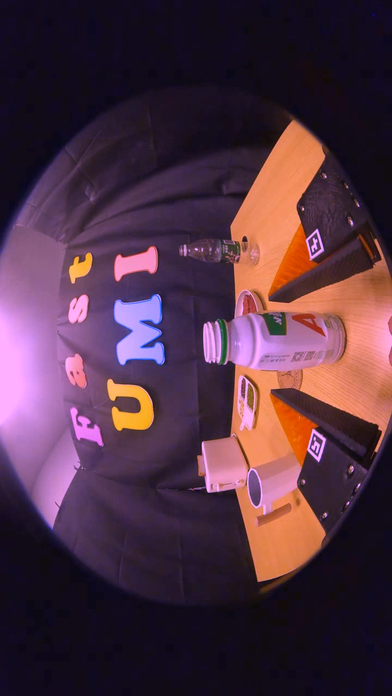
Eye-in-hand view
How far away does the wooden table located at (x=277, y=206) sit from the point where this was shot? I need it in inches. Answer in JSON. {"value_in": 10.0}
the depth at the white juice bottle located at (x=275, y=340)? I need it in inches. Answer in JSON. {"value_in": 5.0}
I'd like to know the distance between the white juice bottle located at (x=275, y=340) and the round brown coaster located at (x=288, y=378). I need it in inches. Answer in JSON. {"value_in": 8.4}
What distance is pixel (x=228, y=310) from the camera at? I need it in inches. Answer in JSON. {"value_in": 33.4}
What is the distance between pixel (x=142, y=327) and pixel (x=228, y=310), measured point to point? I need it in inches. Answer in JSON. {"value_in": 19.5}
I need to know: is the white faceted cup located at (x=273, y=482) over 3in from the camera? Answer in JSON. {"value": true}
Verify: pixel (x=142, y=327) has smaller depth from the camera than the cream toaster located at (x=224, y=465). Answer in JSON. {"value": false}
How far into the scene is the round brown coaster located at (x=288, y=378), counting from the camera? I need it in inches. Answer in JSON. {"value_in": 11.5}
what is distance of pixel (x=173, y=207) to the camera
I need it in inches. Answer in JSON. {"value_in": 28.0}
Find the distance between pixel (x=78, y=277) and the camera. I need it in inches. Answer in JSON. {"value_in": 31.8}
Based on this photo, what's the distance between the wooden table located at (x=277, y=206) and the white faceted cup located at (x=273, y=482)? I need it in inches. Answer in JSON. {"value_in": 19.7}
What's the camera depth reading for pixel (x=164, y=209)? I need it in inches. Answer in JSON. {"value_in": 28.2}
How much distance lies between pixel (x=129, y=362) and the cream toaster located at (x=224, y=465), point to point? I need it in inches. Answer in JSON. {"value_in": 27.6}
